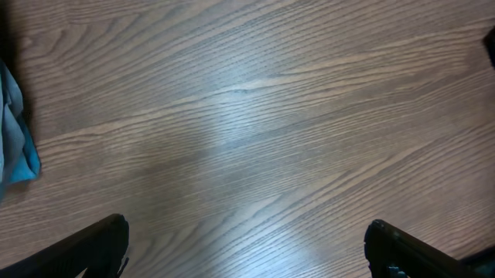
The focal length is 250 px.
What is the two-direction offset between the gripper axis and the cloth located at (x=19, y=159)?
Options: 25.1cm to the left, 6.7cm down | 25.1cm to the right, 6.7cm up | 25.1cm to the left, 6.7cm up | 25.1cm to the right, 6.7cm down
25.1cm to the left, 6.7cm down

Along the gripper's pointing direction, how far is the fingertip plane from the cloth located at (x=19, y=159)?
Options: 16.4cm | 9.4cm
16.4cm

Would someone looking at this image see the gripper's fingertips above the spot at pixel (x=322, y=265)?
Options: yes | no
yes

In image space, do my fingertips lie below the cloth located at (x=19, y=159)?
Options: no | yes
yes

